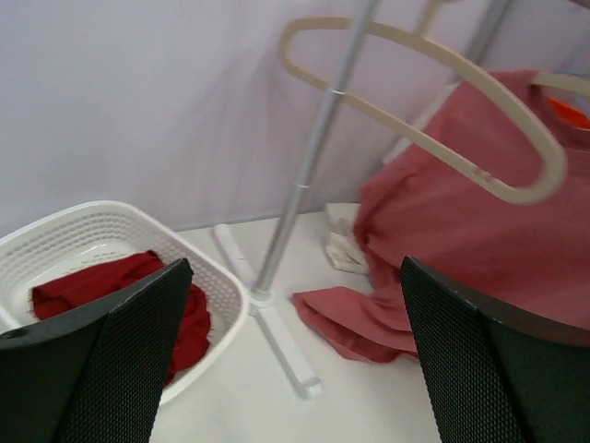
Camera distance of the surface at 104,148?
56.7 centimeters
Distance from the surface at 413,293 to the surface at 104,148?
57.4 centimeters
The surface at 570,226 to the surface at 524,229, how far?
5.7 centimeters
Calculate the distance from the surface at 414,413 to the surface at 574,131.
45.6 centimeters
